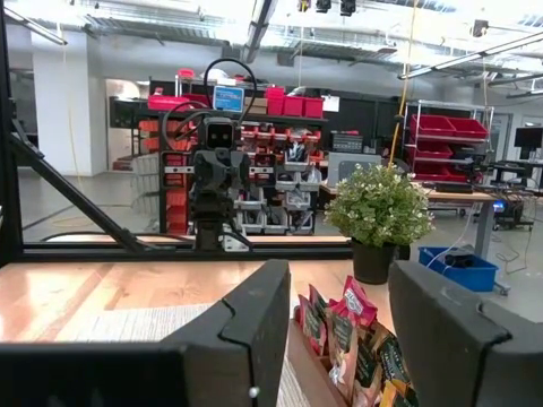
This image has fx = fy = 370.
1. Is the spot at (368, 92) more distant from the camera than 6.5 m?
A) No
B) Yes
A
2. Estimate the camera's range to the spot at (526, 109).
A) 3.12 m
B) 2.07 m
C) 7.05 m
D) 4.69 m
D
3. For the spot at (437, 126) and the spot at (106, 296), whose distance to the camera is larger?
A) the spot at (106, 296)
B) the spot at (437, 126)
B
4. how far away is the spot at (204, 235) from the spot at (368, 92)
A) 2.45 m
B) 8.82 m
C) 4.65 m
C
5. Which is the far one, the spot at (204, 235) or the spot at (473, 273)?
A) the spot at (473, 273)
B) the spot at (204, 235)
A
6. 10 m — is the spot at (490, 105) closer than that to the camera?
A) Yes
B) No
A
7. How far do you reckon the spot at (106, 296) is from the spot at (437, 126)?
A) 6.04 m
B) 4.17 m
B
